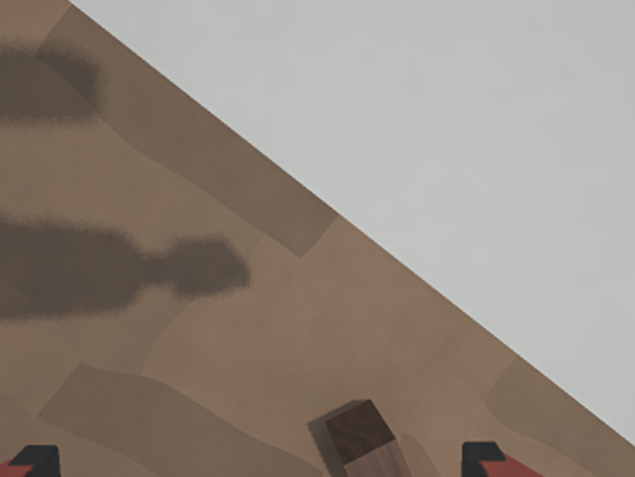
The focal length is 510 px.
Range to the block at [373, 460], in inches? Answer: About 8.6 in.
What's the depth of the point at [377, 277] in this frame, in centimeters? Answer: About 23.9 cm.
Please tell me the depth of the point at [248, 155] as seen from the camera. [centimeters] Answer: About 21.5 cm.
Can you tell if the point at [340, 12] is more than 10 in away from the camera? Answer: Nope.
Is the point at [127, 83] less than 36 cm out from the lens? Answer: Yep.
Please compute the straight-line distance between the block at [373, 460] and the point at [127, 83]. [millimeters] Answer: About 184 mm.
